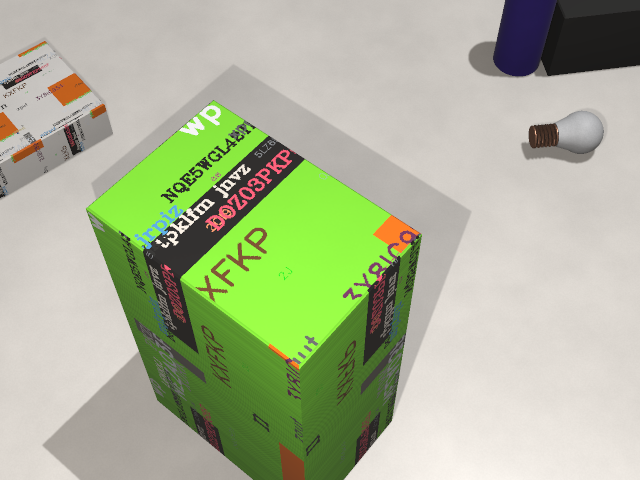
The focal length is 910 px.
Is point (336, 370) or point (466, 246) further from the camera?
point (466, 246)

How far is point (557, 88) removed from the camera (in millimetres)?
572

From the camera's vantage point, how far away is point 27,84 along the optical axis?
21.18 inches

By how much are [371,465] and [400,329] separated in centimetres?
10.6

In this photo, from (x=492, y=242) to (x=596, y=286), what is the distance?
6.0 cm

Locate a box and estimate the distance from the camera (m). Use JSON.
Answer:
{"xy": [260, 296], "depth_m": 0.297}

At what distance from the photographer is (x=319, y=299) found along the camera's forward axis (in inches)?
11.67

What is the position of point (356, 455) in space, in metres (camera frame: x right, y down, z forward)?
(0.017, 0.101, 0.426)

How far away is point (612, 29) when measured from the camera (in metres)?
0.551

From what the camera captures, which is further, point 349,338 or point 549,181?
point 549,181

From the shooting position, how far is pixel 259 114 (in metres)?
0.561

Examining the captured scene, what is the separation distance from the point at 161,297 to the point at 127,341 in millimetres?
155

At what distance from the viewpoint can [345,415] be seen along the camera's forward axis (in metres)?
0.365

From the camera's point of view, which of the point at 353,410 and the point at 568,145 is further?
the point at 568,145

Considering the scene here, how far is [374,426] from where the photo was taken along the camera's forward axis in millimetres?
423

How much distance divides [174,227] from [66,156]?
0.251m

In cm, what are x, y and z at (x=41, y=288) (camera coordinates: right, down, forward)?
(-15.1, 2.6, 49.3)

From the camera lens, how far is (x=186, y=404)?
16.49 inches
